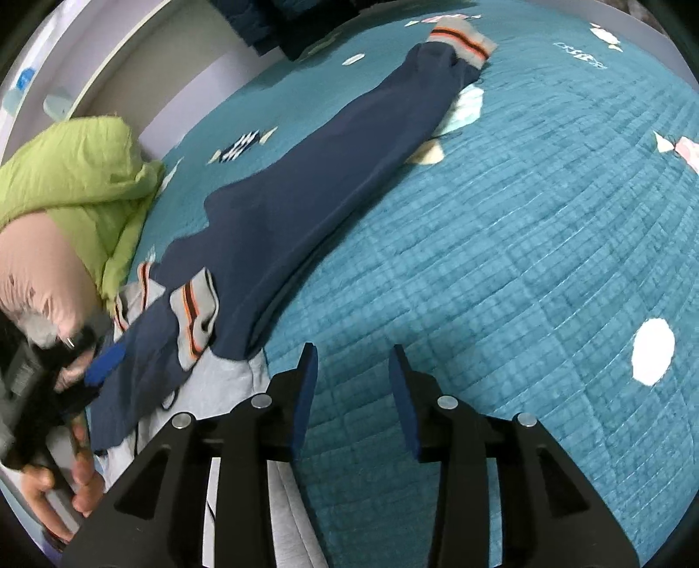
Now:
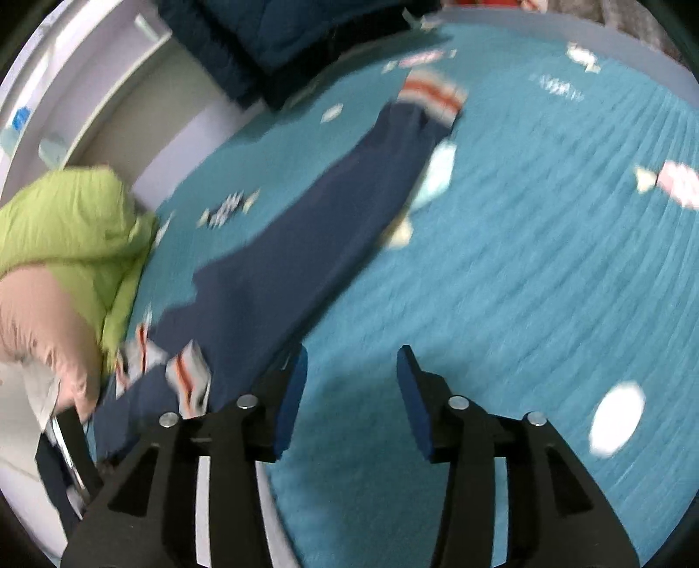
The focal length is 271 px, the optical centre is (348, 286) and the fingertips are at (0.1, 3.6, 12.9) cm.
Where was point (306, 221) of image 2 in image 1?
[332, 144]
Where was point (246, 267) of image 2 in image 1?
[264, 188]
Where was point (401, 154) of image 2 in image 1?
[431, 88]
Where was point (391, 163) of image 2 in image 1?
[422, 94]
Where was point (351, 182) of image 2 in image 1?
[380, 110]
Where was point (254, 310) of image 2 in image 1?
[272, 227]
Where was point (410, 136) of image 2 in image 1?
[439, 72]
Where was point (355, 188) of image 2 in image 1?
[384, 114]
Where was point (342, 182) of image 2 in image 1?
[370, 110]
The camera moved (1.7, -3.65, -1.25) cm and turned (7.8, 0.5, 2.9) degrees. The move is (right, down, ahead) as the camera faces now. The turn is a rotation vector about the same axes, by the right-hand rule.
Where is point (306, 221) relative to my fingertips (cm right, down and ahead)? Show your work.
In image 1: (332, 144)
Lens distortion: too large to triangulate
Estimated depth: about 26.0 cm
Right of the camera: about -4.2 cm
Down from the camera: about -6.3 cm
Offset = (right, down, depth) - fingertips = (-4.2, -6.3, 26.0) - (0.1, 3.6, 12.9) = (-4.3, -9.9, 13.1) cm
Between the fingers? no
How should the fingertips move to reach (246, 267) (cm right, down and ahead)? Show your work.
In image 1: (264, 188)
Lens distortion: too large to triangulate
Estimated depth: about 26.9 cm
Right of the camera: about -10.8 cm
Down from the camera: about -2.0 cm
Offset = (right, down, depth) - fingertips = (-10.8, -2.0, 26.9) - (0.1, 3.6, 12.9) = (-10.9, -5.6, 14.0) cm
Between the fingers? no
